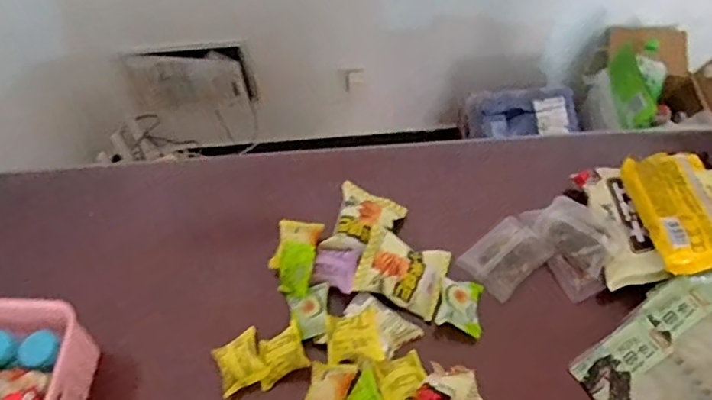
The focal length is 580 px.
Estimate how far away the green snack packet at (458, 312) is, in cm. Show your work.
Edge pixels: (475, 282), (463, 332)
Real span ≈ 6.5 cm
Apparent span = sqrt((475 - 463)^2 + (332 - 282)^2) = 51 px
Depth = focal length * real span / apparent span = 580 * 6.5 / 51 = 73.9 cm
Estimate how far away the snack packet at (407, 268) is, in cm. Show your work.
Edge pixels: (358, 263), (440, 294)
Real span ≈ 11.4 cm
Apparent span = sqrt((440 - 358)^2 + (294 - 263)^2) = 88 px
Depth = focal length * real span / apparent span = 580 * 11.4 / 88 = 75.1 cm
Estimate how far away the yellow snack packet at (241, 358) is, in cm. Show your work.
Edge pixels: (254, 326), (224, 398)
Real span ≈ 9.5 cm
Apparent span = sqrt((254 - 224)^2 + (398 - 326)^2) = 78 px
Depth = focal length * real span / apparent span = 580 * 9.5 / 78 = 70.6 cm
